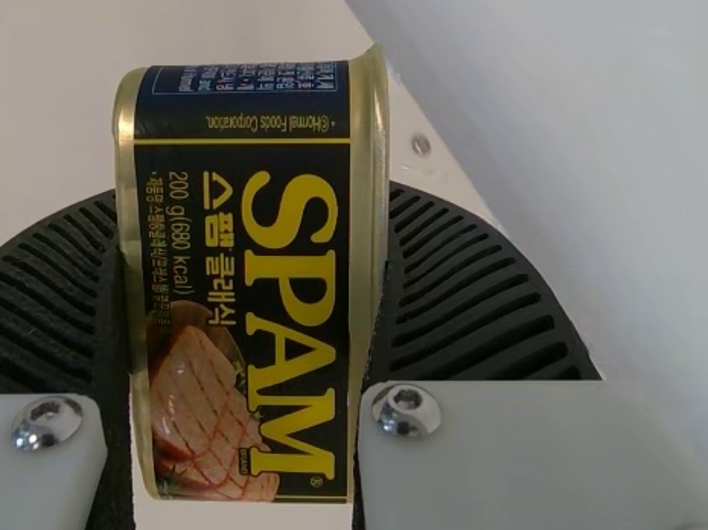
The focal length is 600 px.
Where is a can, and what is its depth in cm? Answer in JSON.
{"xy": [253, 163], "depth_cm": 9.5}
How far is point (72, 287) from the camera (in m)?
0.090
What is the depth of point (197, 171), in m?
0.095
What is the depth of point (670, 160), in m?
0.353
